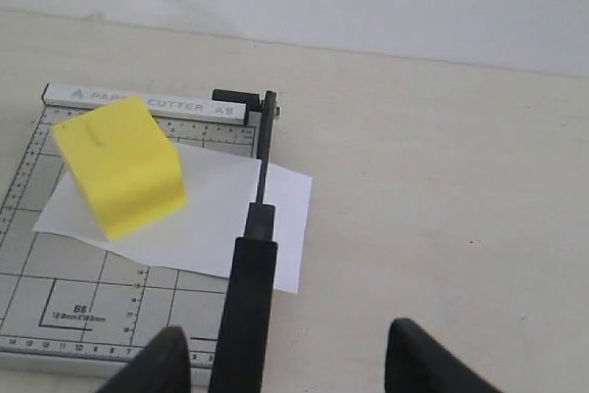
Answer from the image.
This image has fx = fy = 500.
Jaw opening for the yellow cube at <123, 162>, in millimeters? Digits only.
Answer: 61
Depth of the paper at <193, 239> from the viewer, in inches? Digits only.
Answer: 13.9
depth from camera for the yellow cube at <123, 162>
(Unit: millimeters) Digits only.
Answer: 313
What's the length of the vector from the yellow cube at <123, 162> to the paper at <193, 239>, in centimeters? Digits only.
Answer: 7.3
